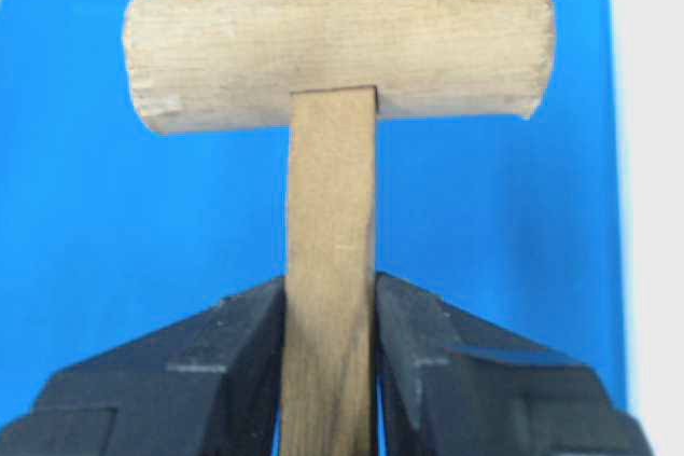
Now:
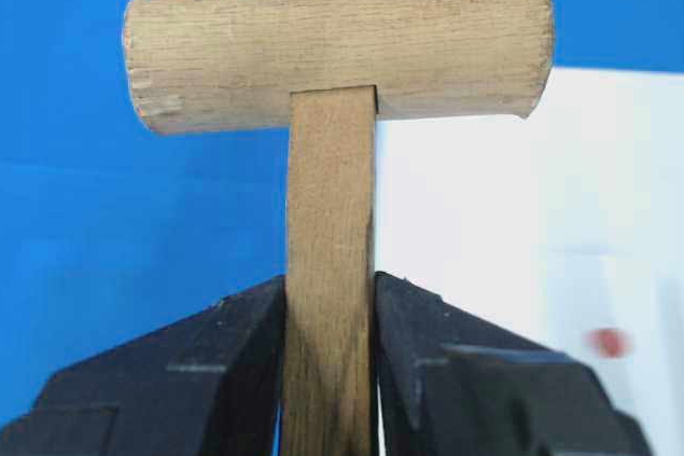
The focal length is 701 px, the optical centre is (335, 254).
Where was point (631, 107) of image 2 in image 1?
out of view
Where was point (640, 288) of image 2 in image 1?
out of view
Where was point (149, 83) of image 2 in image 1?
moved
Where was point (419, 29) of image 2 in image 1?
moved
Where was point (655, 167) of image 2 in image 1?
out of view
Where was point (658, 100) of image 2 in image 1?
out of view
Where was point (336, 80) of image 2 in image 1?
moved
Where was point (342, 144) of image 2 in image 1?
moved
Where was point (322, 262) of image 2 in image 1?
moved
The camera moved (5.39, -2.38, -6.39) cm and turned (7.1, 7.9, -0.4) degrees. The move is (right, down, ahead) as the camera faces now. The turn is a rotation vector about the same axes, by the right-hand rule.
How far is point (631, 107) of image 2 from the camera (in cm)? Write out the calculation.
Same point in image 1: out of view, so can't triangulate
Depth ≈ 42.1 cm
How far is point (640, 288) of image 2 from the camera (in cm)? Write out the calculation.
Same point in image 1: out of view, so can't triangulate
Depth ≈ 34.0 cm
